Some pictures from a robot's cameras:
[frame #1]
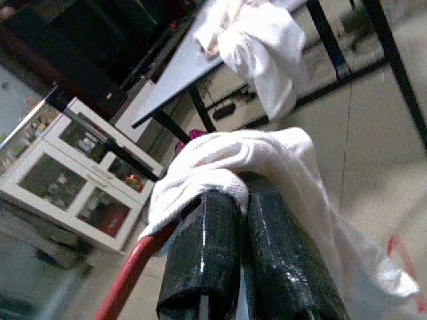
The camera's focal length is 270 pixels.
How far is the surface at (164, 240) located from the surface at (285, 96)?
577 millimeters
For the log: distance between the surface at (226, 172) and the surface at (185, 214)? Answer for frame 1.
17 millimeters
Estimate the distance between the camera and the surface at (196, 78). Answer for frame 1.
648 millimeters
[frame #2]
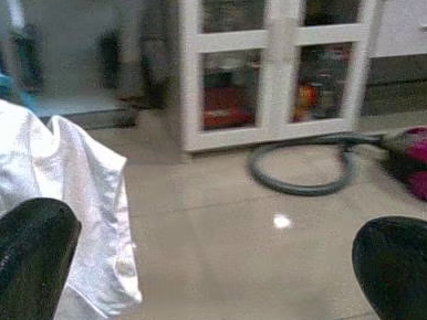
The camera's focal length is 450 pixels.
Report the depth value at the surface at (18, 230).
75 millimeters
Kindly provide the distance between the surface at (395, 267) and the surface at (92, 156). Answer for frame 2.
260 millimeters
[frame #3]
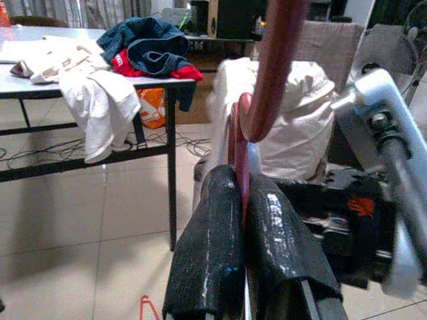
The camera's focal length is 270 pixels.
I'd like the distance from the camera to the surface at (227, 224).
65 millimeters
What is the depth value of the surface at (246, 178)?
81 millimeters
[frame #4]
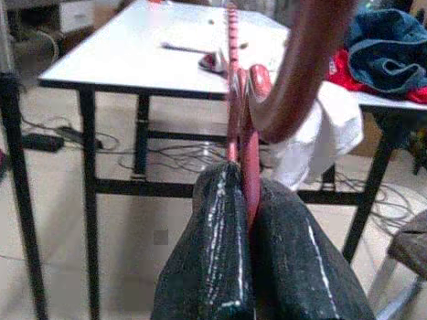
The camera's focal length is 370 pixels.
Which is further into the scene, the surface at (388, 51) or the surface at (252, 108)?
the surface at (388, 51)
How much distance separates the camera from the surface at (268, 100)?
63 millimeters
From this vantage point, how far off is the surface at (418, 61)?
719 millimeters
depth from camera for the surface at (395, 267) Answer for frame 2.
88 millimeters
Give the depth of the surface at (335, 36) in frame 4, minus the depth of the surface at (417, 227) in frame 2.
-24 millimeters
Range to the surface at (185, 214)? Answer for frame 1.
80 millimeters
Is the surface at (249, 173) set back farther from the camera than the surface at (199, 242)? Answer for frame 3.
yes
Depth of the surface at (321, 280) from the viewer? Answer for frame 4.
60 millimeters
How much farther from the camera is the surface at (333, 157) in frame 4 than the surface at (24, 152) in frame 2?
401 millimeters
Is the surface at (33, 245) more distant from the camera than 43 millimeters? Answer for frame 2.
yes
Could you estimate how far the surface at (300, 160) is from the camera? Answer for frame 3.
831 millimeters
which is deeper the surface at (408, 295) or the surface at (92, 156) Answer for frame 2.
the surface at (92, 156)
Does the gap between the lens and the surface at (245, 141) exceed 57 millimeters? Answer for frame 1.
yes
